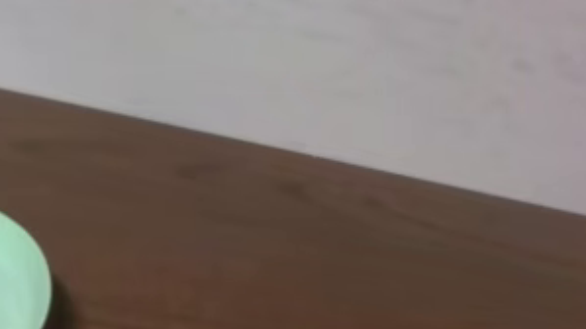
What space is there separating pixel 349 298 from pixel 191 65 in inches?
10.69

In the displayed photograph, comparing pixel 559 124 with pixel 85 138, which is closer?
pixel 85 138

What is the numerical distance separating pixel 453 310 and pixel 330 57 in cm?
25.3

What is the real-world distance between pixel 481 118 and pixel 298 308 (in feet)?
1.015

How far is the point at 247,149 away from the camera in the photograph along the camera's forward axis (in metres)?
0.597

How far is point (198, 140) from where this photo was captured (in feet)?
1.925

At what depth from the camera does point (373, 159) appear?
25.19 inches

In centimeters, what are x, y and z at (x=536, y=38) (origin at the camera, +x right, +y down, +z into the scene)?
(20.6, -10.8, 59.9)

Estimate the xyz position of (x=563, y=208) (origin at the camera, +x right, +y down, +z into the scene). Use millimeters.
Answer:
(262, 45, 674)

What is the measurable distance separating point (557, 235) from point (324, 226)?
0.757 ft

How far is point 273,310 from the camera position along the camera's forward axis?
39.6 centimetres

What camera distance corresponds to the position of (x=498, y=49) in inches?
23.66

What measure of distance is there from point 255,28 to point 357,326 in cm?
28.9

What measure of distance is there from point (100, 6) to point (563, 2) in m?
0.395

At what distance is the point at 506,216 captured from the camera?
0.616 meters

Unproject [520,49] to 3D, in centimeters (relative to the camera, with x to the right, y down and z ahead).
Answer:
(19.4, -9.9, 60.3)

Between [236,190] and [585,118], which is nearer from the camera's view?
[236,190]

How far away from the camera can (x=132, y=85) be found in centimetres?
58.8

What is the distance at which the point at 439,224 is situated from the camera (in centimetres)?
56.3

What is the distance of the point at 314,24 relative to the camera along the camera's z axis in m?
0.579
